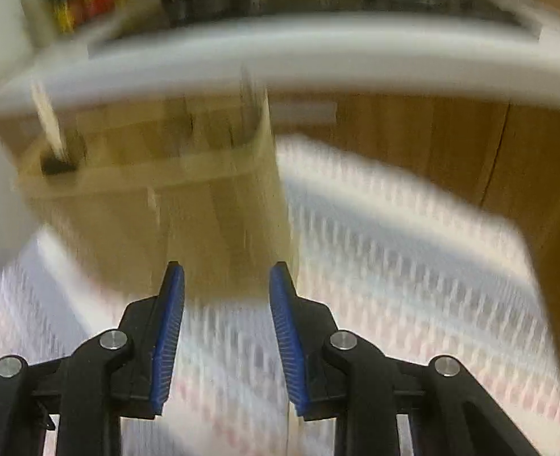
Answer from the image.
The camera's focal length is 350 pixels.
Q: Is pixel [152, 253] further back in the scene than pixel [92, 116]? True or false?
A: False.
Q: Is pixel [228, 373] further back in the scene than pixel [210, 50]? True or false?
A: False.
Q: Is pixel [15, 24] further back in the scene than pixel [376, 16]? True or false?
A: True.
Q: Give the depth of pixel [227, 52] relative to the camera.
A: About 37 cm.
